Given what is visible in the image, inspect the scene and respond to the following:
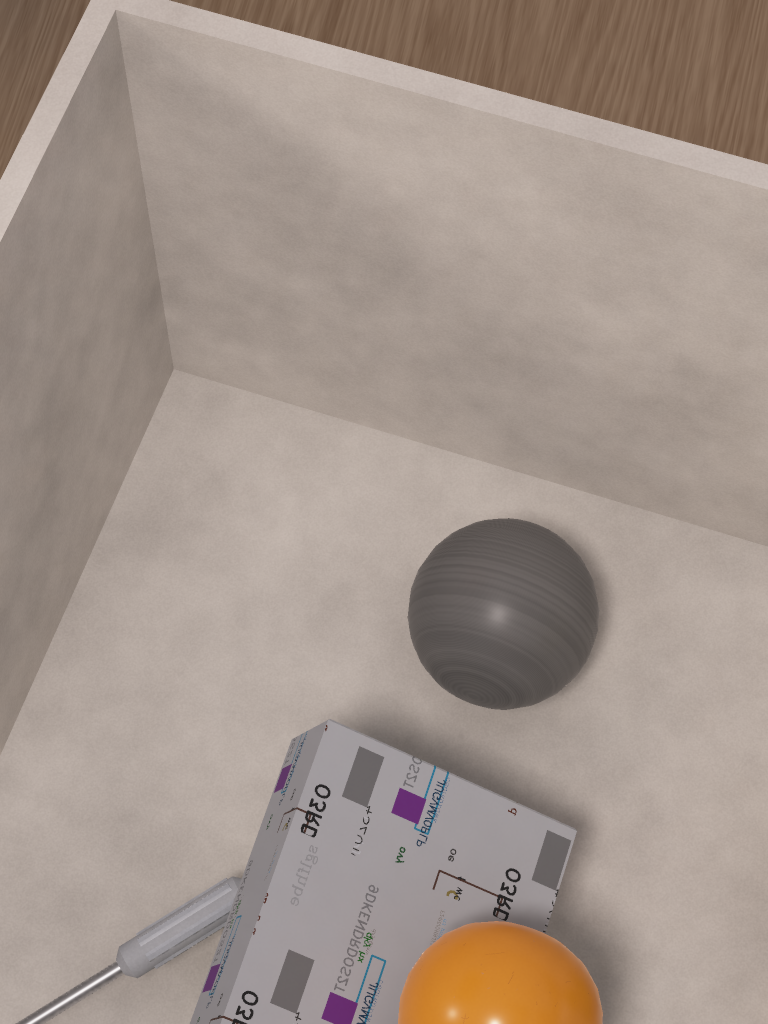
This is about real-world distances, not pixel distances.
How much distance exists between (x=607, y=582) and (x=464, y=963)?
22.7 centimetres

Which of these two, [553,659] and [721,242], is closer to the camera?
[721,242]

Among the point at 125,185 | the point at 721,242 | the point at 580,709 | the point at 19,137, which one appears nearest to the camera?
the point at 721,242

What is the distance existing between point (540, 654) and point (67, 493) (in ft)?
0.573

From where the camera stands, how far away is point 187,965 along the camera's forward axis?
2.987 feet

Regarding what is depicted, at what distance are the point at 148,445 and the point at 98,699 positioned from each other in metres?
0.105

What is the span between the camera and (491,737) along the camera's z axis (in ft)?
3.110

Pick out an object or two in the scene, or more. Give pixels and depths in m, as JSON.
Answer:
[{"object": "screwdriver", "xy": [154, 945], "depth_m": 0.892}]

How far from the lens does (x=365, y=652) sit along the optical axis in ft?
3.163

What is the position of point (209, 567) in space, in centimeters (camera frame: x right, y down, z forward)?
(-6.4, 2.0, 98.1)

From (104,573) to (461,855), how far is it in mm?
204

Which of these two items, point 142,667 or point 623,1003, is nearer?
point 623,1003

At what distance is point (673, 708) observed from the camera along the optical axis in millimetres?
952

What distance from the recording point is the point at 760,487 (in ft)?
3.106

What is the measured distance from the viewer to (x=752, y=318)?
856mm

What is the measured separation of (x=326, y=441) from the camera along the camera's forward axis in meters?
1.005

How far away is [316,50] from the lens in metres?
0.821

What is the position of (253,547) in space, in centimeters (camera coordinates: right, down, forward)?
(-4.8, 1.3, 98.5)
